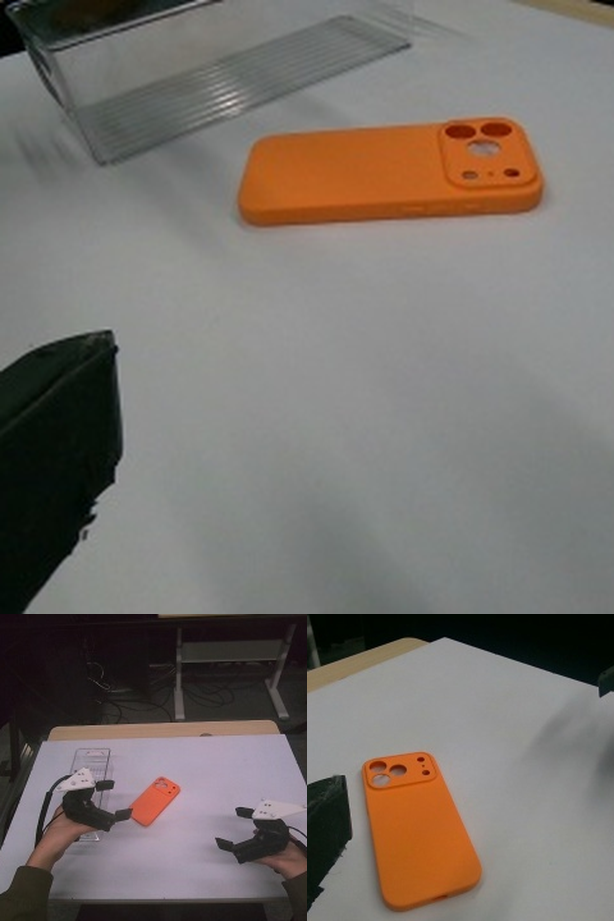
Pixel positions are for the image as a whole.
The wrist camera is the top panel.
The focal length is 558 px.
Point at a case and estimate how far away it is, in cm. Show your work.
Location: (389, 170)
Opposite edges: (242, 178), (539, 164)
Span in pixels = sqrt((539 - 242)^2 + (178 - 164)^2) = 297 px
Real span: about 15.2 cm
Depth = focal length * real span / span in pixels = 558 * 15.2 / 297 = 28.6 cm
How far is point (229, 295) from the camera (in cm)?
25.1
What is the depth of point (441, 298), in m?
0.24
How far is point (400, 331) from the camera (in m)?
0.23
